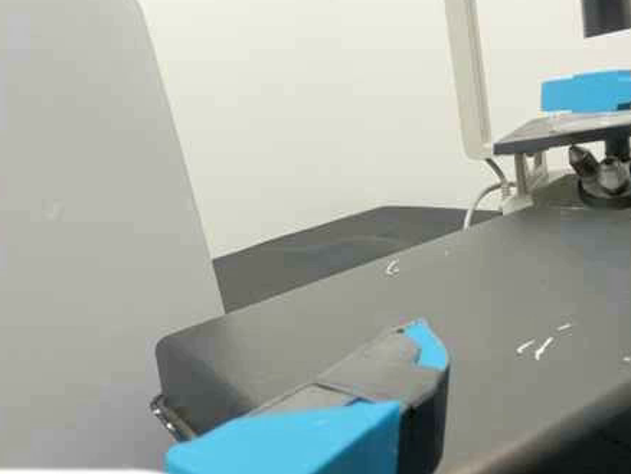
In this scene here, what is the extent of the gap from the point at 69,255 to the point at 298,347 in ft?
0.551

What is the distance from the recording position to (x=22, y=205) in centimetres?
40.5

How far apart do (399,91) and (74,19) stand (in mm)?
1051

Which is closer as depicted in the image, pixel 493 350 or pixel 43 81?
pixel 493 350

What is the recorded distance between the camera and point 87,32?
0.428 meters

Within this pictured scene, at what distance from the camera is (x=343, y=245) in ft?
4.088

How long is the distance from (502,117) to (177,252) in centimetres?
89.3

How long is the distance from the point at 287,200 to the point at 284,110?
197 millimetres

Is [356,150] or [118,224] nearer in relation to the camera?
[118,224]

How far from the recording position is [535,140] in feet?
2.041

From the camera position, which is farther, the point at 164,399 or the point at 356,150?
the point at 356,150

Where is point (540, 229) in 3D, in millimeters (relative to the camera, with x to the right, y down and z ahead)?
(170, -5, 486)

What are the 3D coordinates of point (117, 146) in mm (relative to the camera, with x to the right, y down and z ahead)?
(-133, -60, 440)

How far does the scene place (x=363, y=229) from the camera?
4.421 feet

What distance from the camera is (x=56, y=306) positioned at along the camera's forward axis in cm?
41.5

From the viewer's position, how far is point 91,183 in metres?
0.429

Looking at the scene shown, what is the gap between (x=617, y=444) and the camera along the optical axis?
0.774ft
